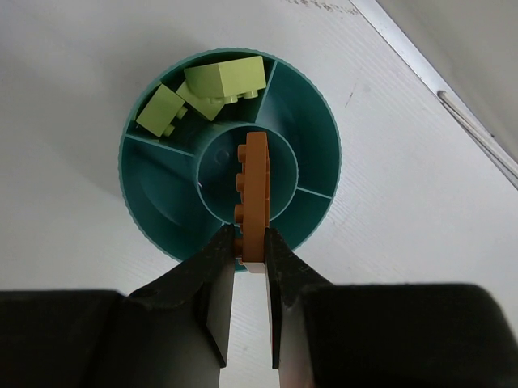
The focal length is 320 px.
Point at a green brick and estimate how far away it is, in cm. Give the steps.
Position in the image: (164, 107)
Opposite edges: (150, 131), (176, 94)
Size in pixels = sqrt((176 - 150)**2 + (131 - 94)**2) = 45 px
Actual size ~ 3.0 cm
Distance from the camera = focal length * actual size / size in pixels = 320 * 3.0 / 45 = 21.3 cm
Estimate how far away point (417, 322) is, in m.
0.03
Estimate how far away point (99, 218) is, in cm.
27.9
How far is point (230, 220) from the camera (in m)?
0.19
